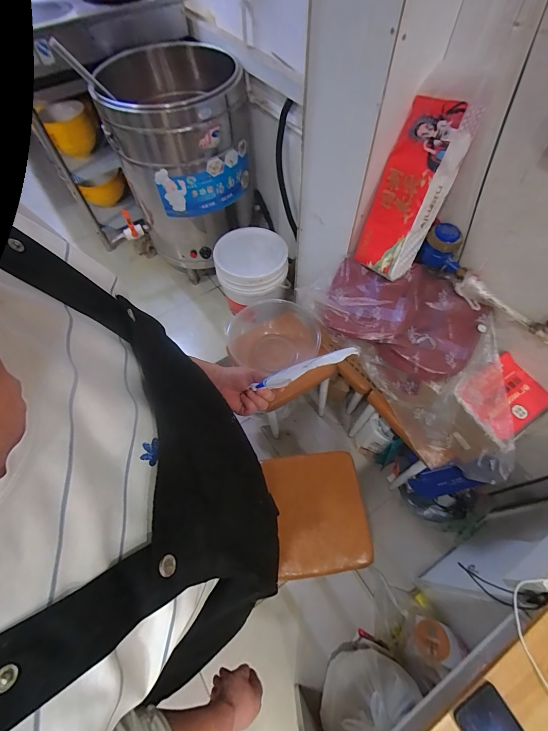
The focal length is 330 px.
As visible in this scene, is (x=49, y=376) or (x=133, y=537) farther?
(x=133, y=537)

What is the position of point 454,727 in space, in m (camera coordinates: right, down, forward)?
(0.256, 0.512, 0.469)

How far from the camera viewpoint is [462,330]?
0.863 metres

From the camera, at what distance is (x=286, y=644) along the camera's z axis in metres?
1.122

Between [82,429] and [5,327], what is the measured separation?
73 mm

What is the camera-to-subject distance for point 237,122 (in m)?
1.232

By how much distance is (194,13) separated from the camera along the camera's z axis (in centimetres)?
130.2

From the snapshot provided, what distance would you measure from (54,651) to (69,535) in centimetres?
5.2

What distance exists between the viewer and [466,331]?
86.1 centimetres

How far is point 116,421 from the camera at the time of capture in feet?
0.757

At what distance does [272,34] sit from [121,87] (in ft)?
2.089

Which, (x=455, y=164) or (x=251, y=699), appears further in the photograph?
(x=455, y=164)

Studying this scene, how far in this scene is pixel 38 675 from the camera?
0.522 ft

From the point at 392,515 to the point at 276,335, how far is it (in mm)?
849

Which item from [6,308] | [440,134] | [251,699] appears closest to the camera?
[6,308]

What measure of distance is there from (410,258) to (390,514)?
98.6cm

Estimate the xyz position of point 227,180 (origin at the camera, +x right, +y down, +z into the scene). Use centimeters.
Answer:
(-18.0, -72.2, 129.2)

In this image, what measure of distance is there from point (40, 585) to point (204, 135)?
1312 mm

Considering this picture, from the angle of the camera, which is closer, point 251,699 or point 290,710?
point 251,699

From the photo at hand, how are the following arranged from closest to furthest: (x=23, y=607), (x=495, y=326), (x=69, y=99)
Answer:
(x=23, y=607) → (x=495, y=326) → (x=69, y=99)

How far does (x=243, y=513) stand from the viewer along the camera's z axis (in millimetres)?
306

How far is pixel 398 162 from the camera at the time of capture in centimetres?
75.5

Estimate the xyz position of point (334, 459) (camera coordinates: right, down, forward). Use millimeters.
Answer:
(177, 276, 971)
